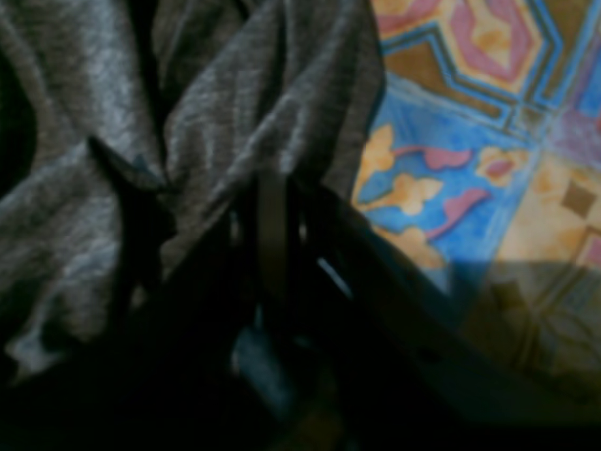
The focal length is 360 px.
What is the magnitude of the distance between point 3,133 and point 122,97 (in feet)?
0.166

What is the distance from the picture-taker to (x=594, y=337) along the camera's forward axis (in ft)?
0.332

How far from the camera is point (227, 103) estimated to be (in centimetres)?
11.3

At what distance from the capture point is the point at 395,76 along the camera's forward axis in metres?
0.116

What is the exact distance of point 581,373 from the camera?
0.330 feet

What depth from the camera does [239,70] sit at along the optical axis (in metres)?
0.113

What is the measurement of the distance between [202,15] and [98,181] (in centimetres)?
6.6

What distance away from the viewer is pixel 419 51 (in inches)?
4.54

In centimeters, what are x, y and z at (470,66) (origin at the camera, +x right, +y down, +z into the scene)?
(5.2, -4.9, 11.3)

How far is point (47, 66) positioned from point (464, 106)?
0.481 feet

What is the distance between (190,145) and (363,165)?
5.5 centimetres

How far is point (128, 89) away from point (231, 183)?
0.050 m

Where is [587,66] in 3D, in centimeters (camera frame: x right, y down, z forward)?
(8.4, -4.7, 10.8)

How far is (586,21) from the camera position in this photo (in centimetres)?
10.9

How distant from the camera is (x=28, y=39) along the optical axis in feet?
0.417

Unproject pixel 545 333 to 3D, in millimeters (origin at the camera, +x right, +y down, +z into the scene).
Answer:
(68, 30, 103)

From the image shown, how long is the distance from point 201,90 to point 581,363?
13.6 centimetres

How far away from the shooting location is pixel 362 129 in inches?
4.33
